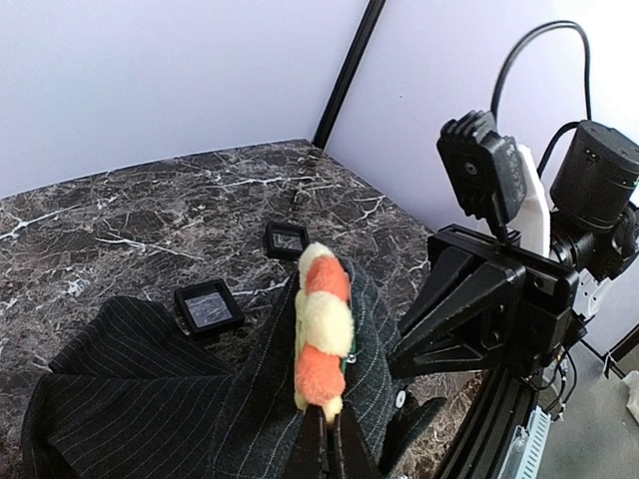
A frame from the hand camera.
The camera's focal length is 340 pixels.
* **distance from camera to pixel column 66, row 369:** 25.6 cm
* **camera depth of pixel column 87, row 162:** 51.0 cm
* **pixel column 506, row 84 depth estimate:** 62.9 cm
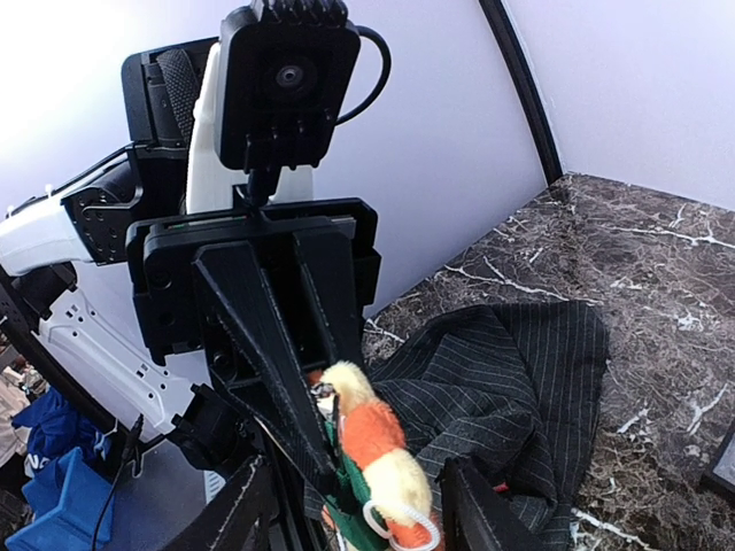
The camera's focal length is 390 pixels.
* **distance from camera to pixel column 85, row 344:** 34.9 cm
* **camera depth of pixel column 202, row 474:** 52.0 cm
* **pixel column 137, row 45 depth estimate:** 43.7 cm
